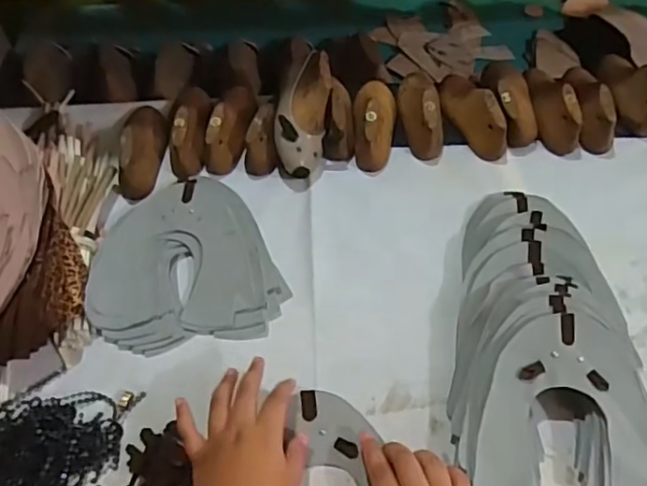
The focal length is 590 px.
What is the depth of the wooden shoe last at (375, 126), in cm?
70.9
